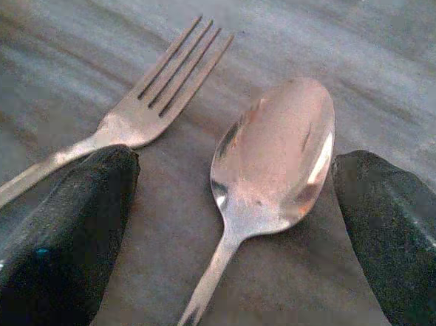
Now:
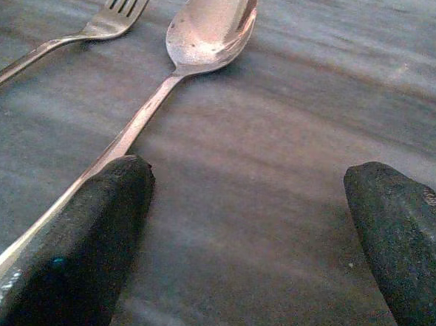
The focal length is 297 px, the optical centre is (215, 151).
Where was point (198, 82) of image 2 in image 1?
[248, 246]
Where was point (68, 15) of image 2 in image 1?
[80, 96]
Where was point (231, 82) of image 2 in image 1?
[292, 249]
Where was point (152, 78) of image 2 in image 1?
[186, 232]
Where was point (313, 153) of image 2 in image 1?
out of view
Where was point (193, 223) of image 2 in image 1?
out of view
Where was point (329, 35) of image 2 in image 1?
hidden
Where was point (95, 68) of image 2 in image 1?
hidden
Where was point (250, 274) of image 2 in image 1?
out of view
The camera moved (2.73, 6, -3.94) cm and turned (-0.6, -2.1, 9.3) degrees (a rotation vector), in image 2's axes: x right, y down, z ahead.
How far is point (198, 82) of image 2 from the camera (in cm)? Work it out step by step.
Match in image 1: (248, 246)
Lens distortion: small
With the camera's turn undone = (248, 246) rotated by (0.6, 2.1, -9.3) degrees = (274, 236)
Disparity in y = 236 - 82 = 154 px
Pixels from centre = 236 - 151 = 85 px
Depth = (focal length · move down - pixels from centre · move ahead) / disparity = (297 · 6 - 85 · (-3.94)) / 154 = (1782 - (-334.9)) / 154 = 2116.9 / 154 = 13.7 cm
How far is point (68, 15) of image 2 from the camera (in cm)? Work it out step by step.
Match in image 1: (80, 96)
Lens distortion: small
With the camera's turn undone = (80, 96) rotated by (0.6, 2.1, -9.3) degrees = (85, 115)
Disparity in y = 115 - 15 = 100 px
Pixels from centre = 115 - 151 = -36 px
Depth = (focal length · move down - pixels from centre · move ahead) / disparity = (297 · 6 - (-36) · (-3.94)) / 100 = (1782 - 141.84) / 100 = 1640.16 / 100 = 16.4 cm
